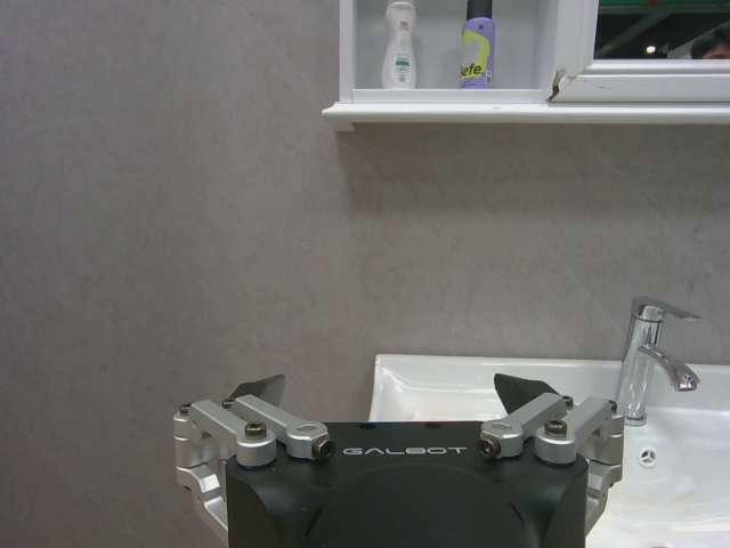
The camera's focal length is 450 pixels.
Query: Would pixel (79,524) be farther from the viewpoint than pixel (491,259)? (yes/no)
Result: Yes
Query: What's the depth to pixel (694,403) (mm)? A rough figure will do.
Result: 722 millimeters
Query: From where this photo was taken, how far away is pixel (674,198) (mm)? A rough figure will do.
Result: 697 millimeters
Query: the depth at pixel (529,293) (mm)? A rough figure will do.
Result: 741 millimeters
